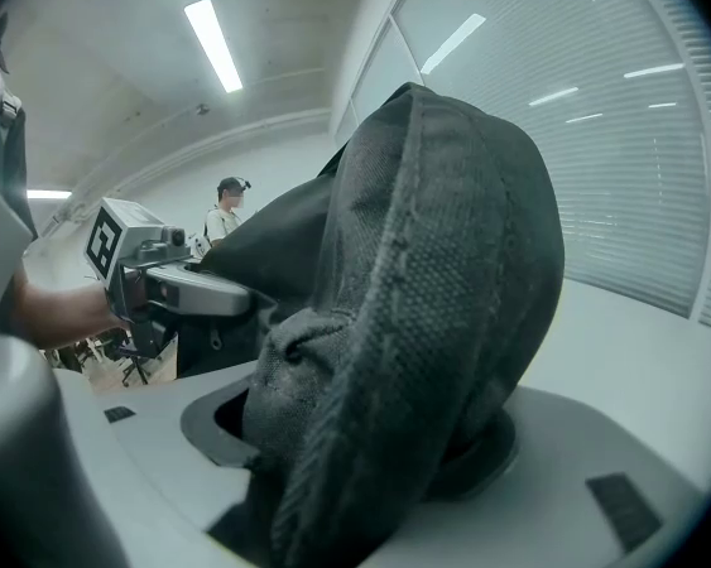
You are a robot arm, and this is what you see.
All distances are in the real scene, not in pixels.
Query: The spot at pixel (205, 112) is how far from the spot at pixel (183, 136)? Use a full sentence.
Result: The vector from the spot at pixel (183, 136) to the spot at pixel (205, 112) has a length of 1.8ft.
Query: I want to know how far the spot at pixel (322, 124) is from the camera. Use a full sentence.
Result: Measured from the camera, the spot at pixel (322, 124) is 8.2ft away.
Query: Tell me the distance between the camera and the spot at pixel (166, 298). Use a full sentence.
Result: The spot at pixel (166, 298) appears at a camera distance of 0.3ft.
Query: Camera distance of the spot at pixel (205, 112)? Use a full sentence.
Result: The distance from the camera to the spot at pixel (205, 112) is 5.3ft.
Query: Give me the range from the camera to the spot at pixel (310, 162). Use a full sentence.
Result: From the viewpoint of this photo, the spot at pixel (310, 162) is 8.7ft away.
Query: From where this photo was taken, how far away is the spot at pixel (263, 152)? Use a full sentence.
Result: From where the picture was taken, the spot at pixel (263, 152) is about 8.2ft away.
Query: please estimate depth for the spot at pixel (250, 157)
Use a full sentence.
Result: The distance between the lens and the spot at pixel (250, 157) is 8.1ft.
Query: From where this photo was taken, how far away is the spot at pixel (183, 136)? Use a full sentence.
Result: The spot at pixel (183, 136) sits 5.8ft from the camera.
